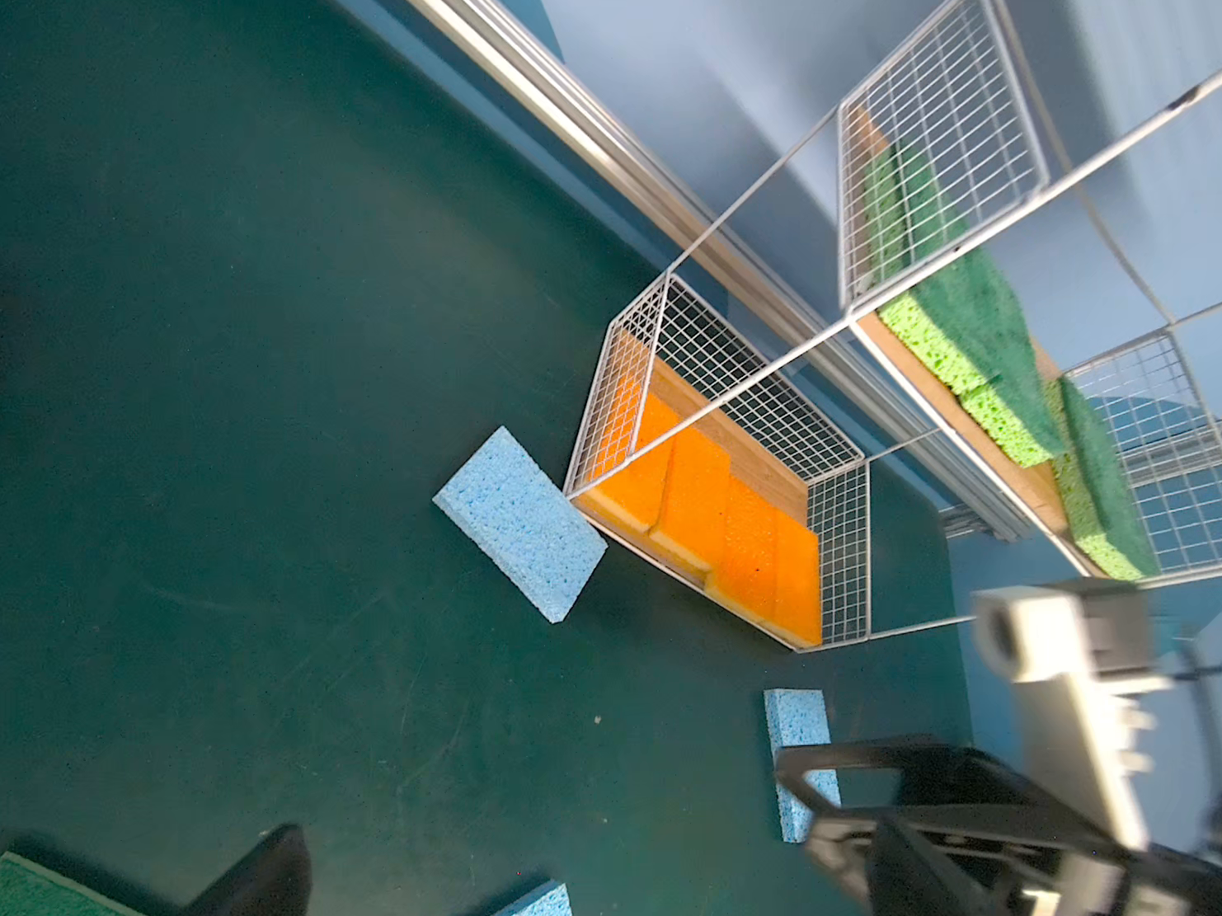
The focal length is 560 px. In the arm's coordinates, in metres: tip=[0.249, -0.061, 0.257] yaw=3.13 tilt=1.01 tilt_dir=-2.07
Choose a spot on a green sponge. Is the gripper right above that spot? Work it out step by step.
Green sponge: at (1097, 496)
Spot straight below the gripper: (300, 769)
Gap right in the image: about 0.352 m
Gap up in the image: about 0.133 m
Image right, in the arm's axes = (cos(yaw), sin(yaw)) = (cos(3.13), sin(3.13)) = (-1.000, 0.012)
Image up, in the arm's axes = (-sin(yaw), cos(yaw)) = (-0.012, -1.000)
Move = gap right * image right + gap up * image up = 0.352 * (-1.000, 0.012) + 0.133 * (-0.012, -1.000) = (-0.354, -0.129) m
Goal = tip + move = (0.249, -0.061) + (-0.354, -0.129) = (-0.105, -0.190) m
Distance to move = sqrt((-0.354)^2 + (-0.129)^2) = 0.377 m
Lined up (within 0.02 m)? 0.377 >= 0.02, so no
